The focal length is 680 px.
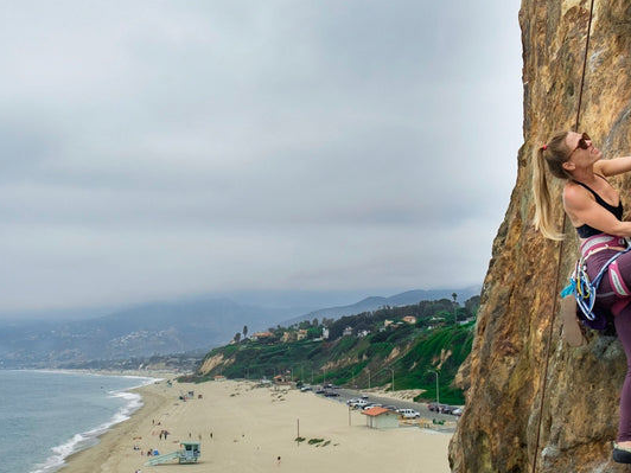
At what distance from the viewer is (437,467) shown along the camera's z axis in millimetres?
35923

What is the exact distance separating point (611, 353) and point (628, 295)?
673 millimetres

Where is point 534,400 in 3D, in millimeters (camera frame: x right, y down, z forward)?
(1904, 1432, 5851)

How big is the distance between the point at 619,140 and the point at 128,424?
74.0 metres

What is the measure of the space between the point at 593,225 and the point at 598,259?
0.23m

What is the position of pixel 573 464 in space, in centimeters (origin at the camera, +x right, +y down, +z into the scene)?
(192, 170, 497)

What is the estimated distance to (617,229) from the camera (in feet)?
15.0

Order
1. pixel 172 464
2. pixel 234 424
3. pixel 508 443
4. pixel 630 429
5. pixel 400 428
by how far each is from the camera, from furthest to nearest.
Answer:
1. pixel 234 424
2. pixel 400 428
3. pixel 172 464
4. pixel 508 443
5. pixel 630 429

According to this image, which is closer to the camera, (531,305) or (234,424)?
(531,305)

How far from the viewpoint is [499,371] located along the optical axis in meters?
6.54

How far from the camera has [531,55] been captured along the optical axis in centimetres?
826

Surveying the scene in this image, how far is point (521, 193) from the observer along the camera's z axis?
24.6 ft

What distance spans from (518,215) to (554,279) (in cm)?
151

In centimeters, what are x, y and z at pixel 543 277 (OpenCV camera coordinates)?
(209, 39, 626)

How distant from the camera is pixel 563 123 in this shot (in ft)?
21.4

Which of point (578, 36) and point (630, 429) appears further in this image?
point (578, 36)

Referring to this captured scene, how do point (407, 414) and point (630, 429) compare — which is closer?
point (630, 429)

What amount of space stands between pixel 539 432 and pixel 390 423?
5164cm

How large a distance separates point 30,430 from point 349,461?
43.1 metres

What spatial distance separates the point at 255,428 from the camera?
207 ft

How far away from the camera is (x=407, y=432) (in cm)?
5038

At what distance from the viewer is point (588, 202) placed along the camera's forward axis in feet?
15.5

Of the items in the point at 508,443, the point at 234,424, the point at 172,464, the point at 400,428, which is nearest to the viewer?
the point at 508,443
